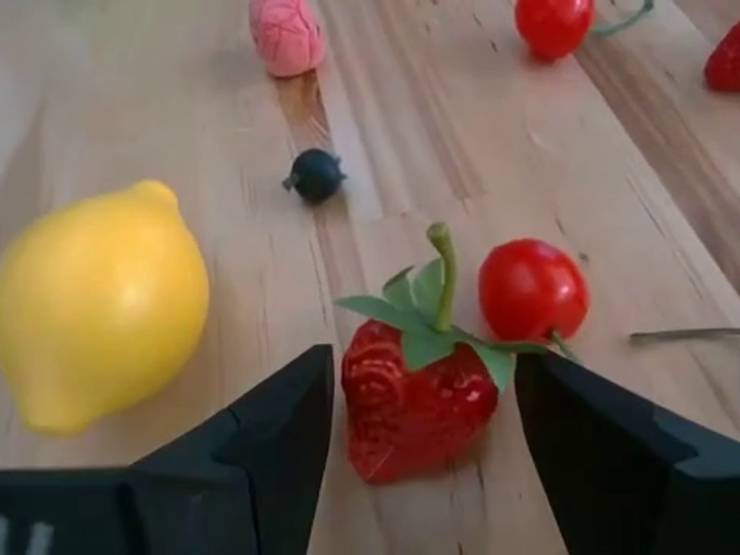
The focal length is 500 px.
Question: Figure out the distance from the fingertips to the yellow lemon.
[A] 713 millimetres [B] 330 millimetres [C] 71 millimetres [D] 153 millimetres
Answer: [C]

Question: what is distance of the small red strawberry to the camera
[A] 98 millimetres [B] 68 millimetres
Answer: [A]

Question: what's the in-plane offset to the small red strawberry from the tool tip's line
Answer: 5 millimetres to the left, 2 millimetres down

